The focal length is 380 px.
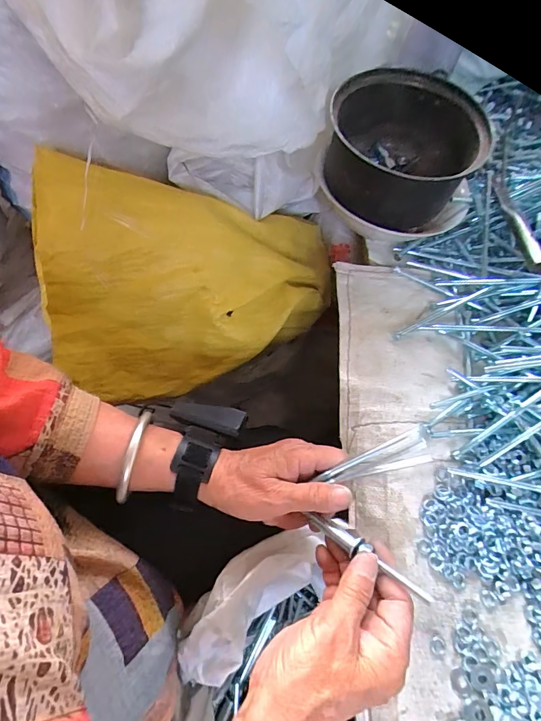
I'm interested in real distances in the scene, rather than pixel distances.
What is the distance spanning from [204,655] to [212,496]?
0.515 ft

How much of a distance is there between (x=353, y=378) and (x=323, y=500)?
0.478 ft

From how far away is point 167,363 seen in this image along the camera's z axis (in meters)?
0.49

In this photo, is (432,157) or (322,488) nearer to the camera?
(322,488)

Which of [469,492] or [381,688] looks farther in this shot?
[469,492]

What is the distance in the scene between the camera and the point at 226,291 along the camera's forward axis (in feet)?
1.53

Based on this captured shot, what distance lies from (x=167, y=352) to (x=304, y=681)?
362 millimetres

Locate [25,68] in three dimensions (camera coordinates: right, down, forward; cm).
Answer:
(-22.9, -27.3, 35.9)

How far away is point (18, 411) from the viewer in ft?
0.92

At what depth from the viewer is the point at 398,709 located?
0.30m

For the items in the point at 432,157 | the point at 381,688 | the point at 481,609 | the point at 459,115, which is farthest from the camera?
the point at 432,157

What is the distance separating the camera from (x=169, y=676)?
12.54 inches

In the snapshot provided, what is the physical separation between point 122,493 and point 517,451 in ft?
1.25

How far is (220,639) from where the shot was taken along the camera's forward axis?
0.34 m

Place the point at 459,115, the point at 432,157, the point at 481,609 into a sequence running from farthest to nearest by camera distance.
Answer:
the point at 432,157 → the point at 459,115 → the point at 481,609

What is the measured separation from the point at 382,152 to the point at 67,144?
40.7 centimetres

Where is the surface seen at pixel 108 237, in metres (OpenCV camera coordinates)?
(-0.168, -0.128, 0.399)

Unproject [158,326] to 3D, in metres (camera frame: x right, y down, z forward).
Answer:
(-0.137, -0.041, 0.472)

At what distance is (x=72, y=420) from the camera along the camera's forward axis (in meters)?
0.30

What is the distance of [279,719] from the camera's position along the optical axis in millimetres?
219

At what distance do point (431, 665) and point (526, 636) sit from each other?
0.09m

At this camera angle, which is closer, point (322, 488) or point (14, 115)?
point (322, 488)

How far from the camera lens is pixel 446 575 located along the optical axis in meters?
0.34
